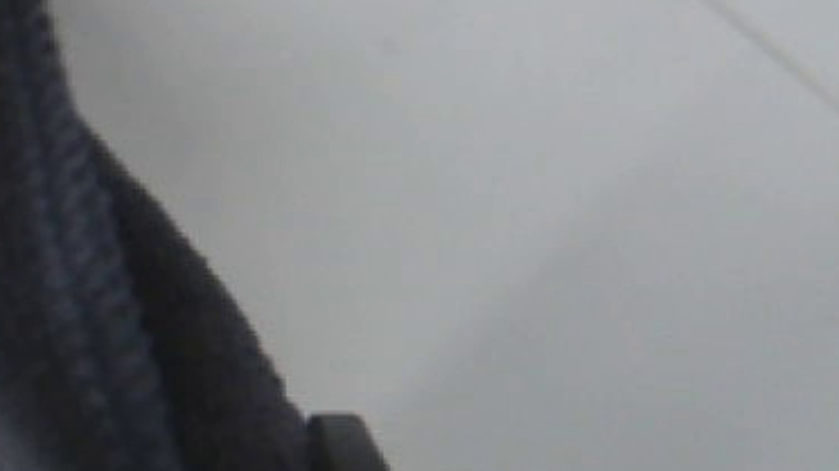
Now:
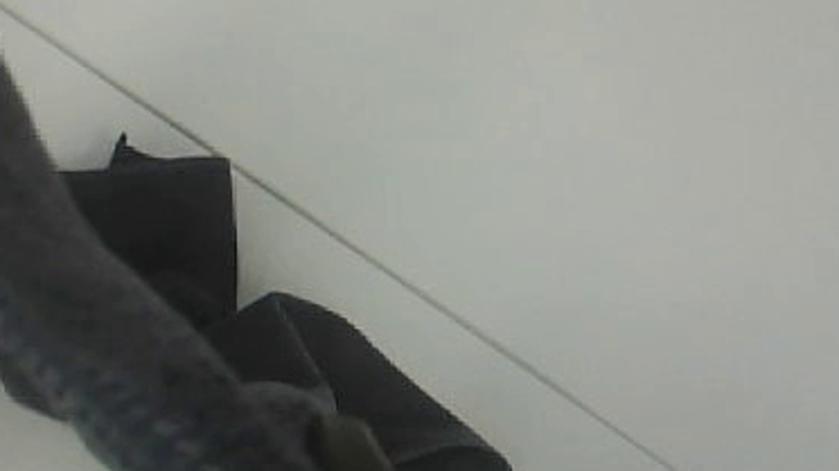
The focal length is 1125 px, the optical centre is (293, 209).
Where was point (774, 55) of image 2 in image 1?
out of view
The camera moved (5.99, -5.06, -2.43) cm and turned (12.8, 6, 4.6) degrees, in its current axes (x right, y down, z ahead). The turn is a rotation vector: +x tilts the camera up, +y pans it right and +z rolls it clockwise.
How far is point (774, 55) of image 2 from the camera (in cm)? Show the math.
Same point in image 1: out of view, so can't triangulate
Depth by eye ≈ 73.9 cm
